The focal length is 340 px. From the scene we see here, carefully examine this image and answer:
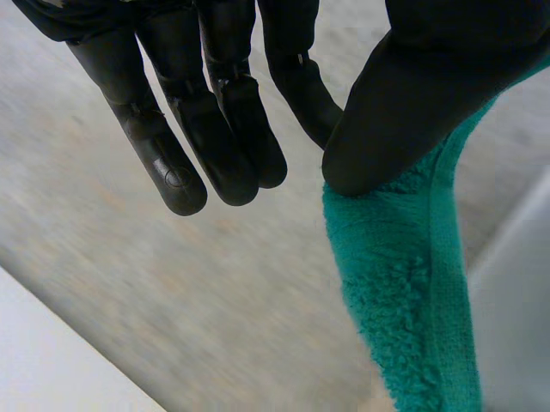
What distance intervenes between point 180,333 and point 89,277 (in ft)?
0.64

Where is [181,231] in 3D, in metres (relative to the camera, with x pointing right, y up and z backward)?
(-0.171, -0.041, -0.614)

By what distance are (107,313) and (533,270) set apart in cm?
68.4

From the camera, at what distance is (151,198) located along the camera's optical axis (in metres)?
0.62

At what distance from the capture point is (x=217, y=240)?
0.61m

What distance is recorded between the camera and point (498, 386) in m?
0.38

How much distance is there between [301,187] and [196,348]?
1.130 ft

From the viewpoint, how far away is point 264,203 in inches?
24.17

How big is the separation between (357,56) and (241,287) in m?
0.48

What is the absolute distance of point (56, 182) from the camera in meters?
0.62

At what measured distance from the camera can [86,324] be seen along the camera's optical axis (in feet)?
1.99

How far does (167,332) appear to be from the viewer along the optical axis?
0.60 metres

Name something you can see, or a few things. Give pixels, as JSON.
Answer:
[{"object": "towel", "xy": [404, 292]}]

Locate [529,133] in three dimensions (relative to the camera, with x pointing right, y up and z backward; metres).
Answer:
(0.465, 0.138, -0.612)

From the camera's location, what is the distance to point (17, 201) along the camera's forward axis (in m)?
0.62
